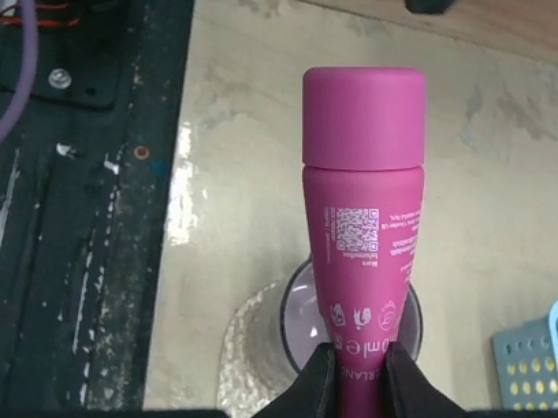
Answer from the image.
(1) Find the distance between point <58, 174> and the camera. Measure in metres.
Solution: ~0.407 m
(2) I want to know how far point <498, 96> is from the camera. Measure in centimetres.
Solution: ~54.7 cm
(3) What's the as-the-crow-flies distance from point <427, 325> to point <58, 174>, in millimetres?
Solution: ~283 mm
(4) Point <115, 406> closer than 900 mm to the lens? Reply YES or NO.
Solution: YES
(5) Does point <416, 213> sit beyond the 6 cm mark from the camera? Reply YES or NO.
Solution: YES
